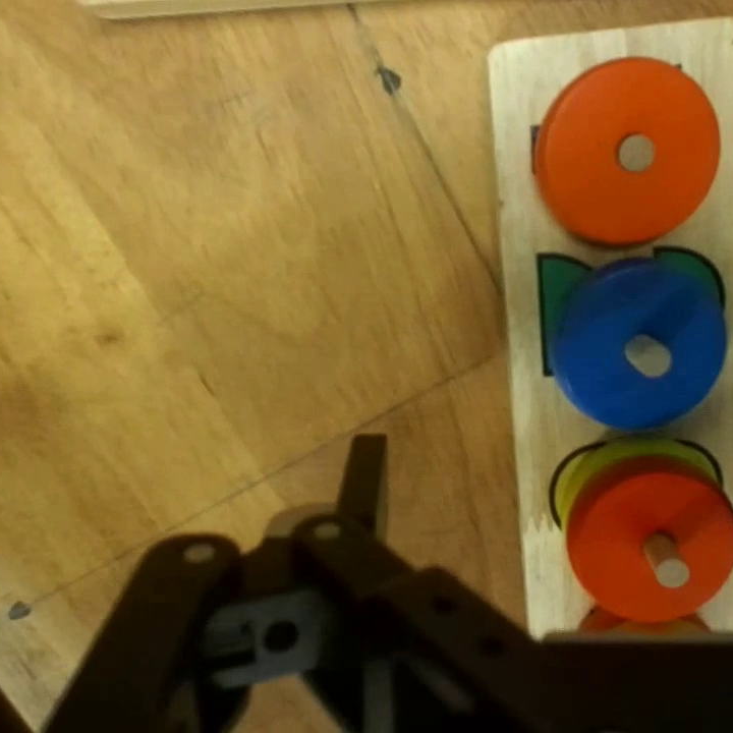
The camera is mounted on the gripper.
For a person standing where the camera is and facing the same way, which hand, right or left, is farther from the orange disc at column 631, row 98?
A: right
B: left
B

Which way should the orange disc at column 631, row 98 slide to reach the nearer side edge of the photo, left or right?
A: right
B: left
A

